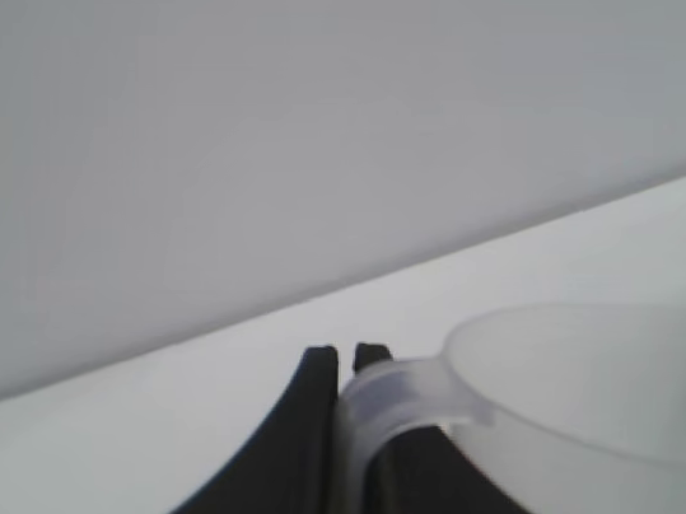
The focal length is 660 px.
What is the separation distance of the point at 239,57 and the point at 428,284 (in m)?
0.16

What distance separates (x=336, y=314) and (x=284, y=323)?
0.101 ft

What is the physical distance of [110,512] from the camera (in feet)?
0.95

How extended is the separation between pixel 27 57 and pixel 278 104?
113 millimetres

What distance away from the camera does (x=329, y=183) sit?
0.36 meters

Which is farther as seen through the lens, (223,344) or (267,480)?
(223,344)

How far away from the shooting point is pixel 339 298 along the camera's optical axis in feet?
1.24

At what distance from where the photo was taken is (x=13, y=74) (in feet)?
0.95

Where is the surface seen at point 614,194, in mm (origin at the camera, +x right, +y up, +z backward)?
(165, 39, -400)

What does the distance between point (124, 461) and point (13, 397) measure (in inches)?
4.57

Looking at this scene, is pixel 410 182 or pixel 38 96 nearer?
pixel 38 96

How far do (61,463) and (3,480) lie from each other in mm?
29

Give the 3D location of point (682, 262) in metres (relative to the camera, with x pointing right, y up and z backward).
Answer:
(0.166, -0.003, -0.321)

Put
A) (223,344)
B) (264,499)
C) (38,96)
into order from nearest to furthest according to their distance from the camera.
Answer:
(264,499) → (38,96) → (223,344)

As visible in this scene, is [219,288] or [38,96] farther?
[219,288]

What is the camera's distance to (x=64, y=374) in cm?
38.9

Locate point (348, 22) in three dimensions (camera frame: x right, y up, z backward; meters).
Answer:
(0.002, 0.111, -0.309)

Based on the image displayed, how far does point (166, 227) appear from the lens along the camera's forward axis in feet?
1.16

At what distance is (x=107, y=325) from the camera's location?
377 mm

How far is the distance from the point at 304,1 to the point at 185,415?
207mm

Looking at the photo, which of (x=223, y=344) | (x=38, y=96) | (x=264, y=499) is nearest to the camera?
(x=264, y=499)

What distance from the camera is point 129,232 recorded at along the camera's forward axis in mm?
348

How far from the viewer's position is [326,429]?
9.0cm
